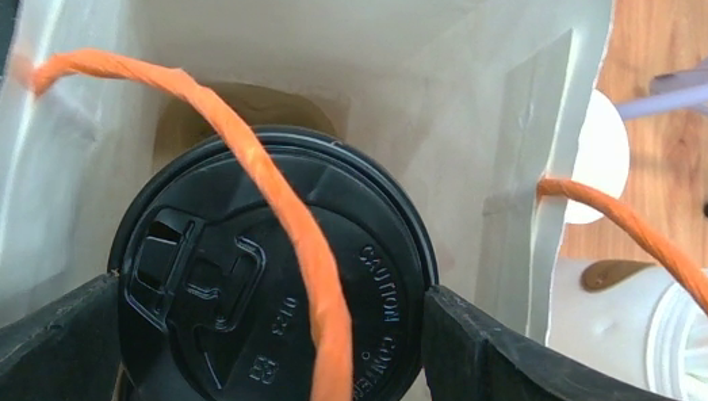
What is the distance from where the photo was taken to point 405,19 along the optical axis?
0.656ft

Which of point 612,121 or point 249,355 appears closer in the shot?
point 249,355

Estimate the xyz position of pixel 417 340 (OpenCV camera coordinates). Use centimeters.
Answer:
(1.5, 3.4, 14.2)

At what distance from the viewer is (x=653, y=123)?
581 millimetres

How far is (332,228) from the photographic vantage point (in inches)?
5.56

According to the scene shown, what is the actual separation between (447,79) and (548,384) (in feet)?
0.456

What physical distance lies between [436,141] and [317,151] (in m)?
0.078

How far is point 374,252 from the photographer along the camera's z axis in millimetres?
143

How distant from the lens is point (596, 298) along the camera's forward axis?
416 mm

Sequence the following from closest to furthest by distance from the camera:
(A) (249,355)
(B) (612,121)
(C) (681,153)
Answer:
(A) (249,355), (B) (612,121), (C) (681,153)

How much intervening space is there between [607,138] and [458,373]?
0.324m

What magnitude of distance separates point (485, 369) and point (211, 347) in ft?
0.231

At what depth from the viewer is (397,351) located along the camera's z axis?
144 mm

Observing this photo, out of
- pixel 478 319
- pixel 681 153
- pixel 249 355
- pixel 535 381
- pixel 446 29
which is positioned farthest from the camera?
pixel 681 153

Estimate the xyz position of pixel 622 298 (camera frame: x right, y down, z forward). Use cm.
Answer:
(17.7, 6.6, 40.2)

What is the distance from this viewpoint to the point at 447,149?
20.1 centimetres

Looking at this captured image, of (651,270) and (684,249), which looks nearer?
(651,270)

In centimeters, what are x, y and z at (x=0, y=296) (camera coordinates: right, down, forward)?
(-7.8, 2.1, 12.0)

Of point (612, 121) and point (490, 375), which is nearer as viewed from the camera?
point (490, 375)

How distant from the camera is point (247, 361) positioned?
140mm

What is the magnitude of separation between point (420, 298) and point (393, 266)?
0.033 feet

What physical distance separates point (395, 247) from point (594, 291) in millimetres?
323

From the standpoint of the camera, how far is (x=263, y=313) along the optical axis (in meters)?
0.141
